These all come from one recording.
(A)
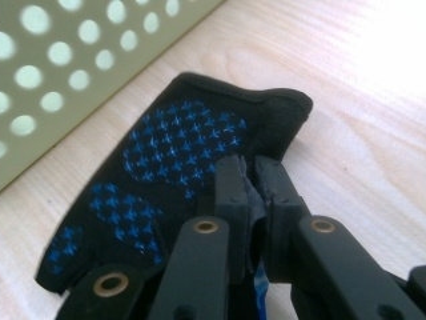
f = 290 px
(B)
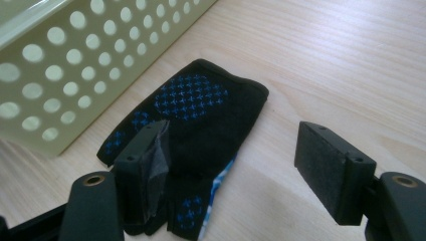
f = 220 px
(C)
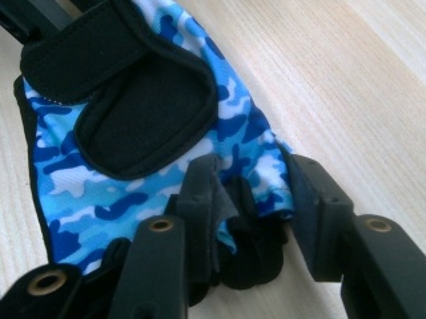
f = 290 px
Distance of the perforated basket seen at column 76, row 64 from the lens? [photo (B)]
13.6 centimetres

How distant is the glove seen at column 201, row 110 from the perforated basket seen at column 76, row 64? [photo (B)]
8.5 centimetres

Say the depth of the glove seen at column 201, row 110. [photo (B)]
15.6 centimetres

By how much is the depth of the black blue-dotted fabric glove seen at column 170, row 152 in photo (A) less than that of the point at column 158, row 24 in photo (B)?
6.8 centimetres

